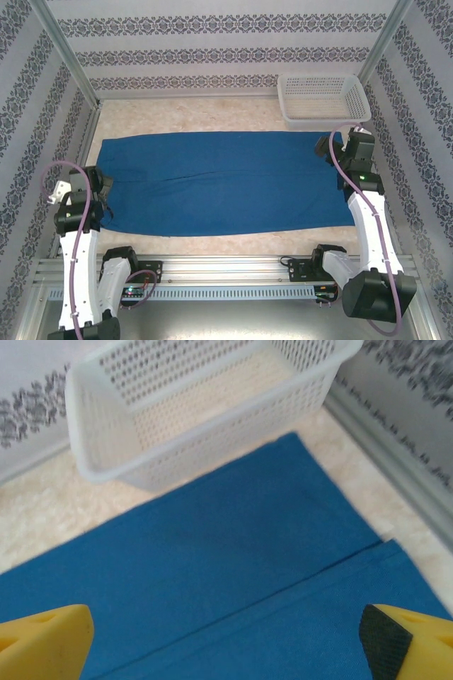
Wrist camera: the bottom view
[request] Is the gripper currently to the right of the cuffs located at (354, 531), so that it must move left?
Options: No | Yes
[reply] No
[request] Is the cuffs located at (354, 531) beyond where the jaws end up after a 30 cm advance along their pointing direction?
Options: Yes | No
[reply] No
